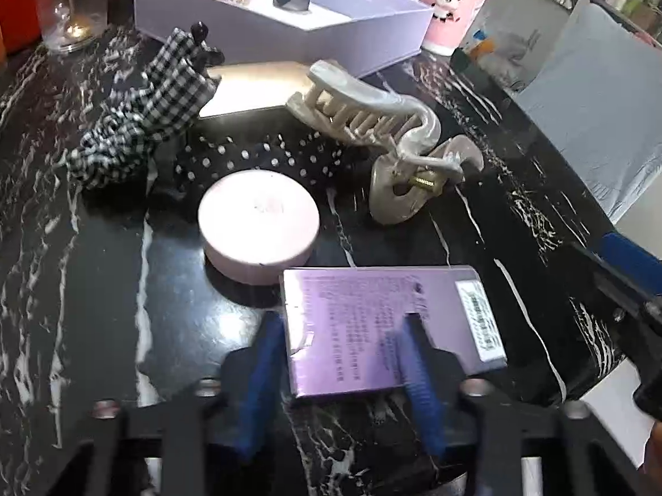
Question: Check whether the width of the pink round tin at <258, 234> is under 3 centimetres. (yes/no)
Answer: No

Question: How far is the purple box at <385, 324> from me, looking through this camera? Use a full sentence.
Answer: The camera depth at the purple box at <385, 324> is 12.6 centimetres.

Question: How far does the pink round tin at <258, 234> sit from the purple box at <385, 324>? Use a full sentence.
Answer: The purple box at <385, 324> and the pink round tin at <258, 234> sit about 5.9 centimetres from each other.

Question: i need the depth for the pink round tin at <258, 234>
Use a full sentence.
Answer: The camera is separated from the pink round tin at <258, 234> by 13.2 centimetres.

